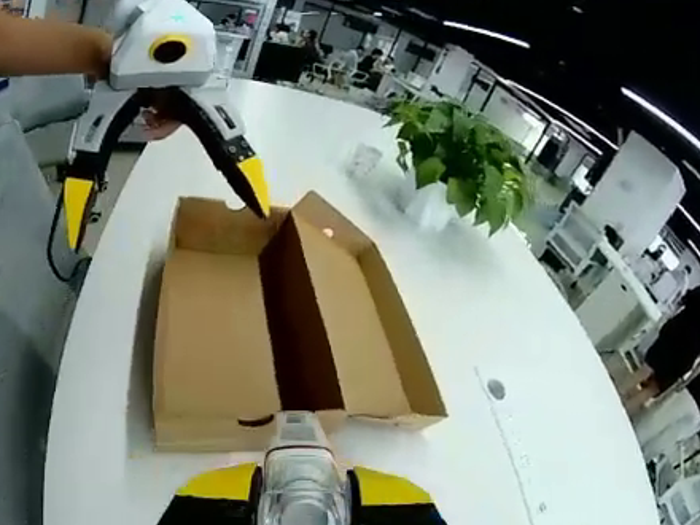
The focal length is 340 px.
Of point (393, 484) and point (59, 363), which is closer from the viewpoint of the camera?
point (393, 484)

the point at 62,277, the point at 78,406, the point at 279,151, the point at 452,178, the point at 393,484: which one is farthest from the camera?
the point at 279,151

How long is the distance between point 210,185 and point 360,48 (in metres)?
6.316

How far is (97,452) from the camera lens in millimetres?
202

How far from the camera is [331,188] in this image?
2.491 feet

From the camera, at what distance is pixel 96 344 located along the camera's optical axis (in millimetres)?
278

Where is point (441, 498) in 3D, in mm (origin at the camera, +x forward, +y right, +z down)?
(309, 117, 264)

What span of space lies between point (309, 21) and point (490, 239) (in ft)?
20.145

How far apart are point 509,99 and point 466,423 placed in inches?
254.06

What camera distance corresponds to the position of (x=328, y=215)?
0.483m

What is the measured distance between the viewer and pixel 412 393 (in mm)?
386

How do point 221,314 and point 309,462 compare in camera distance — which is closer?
point 309,462

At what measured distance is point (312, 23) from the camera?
5094 mm

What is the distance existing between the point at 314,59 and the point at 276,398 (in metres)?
6.039

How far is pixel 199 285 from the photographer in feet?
1.308

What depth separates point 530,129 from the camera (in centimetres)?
522.2

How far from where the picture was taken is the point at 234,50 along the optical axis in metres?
1.875

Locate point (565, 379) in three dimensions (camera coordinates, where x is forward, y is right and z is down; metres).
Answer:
(0.606, 0.490, 0.234)

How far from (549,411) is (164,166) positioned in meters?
0.883

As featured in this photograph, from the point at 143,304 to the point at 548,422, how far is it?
665mm

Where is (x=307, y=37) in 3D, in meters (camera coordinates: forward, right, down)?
(4.996, -0.577, -4.053)

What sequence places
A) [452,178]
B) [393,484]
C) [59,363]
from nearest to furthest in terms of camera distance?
[393,484], [59,363], [452,178]

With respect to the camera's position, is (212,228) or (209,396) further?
(212,228)
